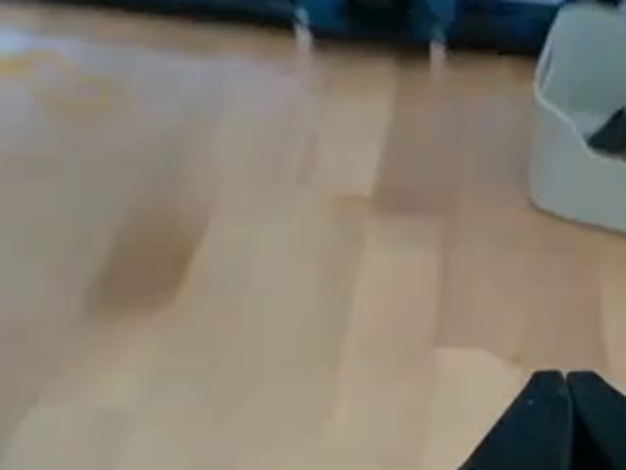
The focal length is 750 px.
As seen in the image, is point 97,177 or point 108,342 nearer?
point 108,342

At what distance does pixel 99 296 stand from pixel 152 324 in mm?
36

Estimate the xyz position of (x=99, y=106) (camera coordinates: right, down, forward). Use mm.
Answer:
(-141, -87, 555)

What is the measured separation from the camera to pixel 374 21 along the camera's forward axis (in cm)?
59.8

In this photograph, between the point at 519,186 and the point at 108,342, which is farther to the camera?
the point at 519,186

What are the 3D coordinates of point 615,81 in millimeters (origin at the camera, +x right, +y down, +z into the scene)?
(218, -113, 513)

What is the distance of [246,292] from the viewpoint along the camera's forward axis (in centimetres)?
42.5

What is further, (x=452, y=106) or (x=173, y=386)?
(x=452, y=106)

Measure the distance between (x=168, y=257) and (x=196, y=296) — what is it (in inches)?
1.35

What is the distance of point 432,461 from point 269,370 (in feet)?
0.314

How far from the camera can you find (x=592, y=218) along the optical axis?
446mm

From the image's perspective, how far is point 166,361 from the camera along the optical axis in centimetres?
39.3

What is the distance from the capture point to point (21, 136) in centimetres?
53.0

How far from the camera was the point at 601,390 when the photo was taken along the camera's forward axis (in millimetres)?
91

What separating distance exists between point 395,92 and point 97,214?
22.7 centimetres

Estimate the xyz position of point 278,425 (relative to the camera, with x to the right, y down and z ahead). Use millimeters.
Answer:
(-15, 91, 361)

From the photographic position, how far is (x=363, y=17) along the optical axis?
602mm

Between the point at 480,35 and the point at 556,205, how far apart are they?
0.666 feet

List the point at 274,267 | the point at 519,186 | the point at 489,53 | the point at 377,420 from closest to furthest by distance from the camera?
the point at 377,420, the point at 274,267, the point at 519,186, the point at 489,53

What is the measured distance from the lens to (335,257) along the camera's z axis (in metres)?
0.440

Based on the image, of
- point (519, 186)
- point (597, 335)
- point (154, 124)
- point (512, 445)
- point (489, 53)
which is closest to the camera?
point (512, 445)

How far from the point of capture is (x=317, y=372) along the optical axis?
0.382 meters

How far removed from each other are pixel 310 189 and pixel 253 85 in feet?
0.407
